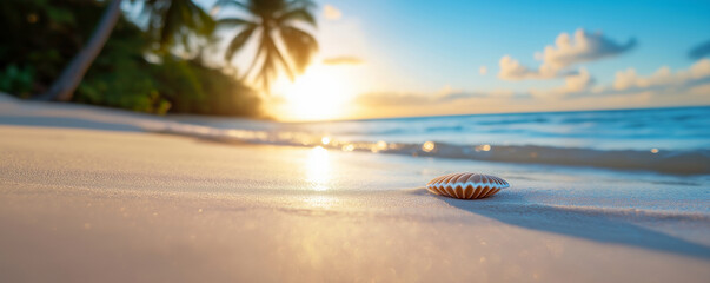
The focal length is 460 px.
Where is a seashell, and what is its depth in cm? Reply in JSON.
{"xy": [466, 185], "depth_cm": 37.6}
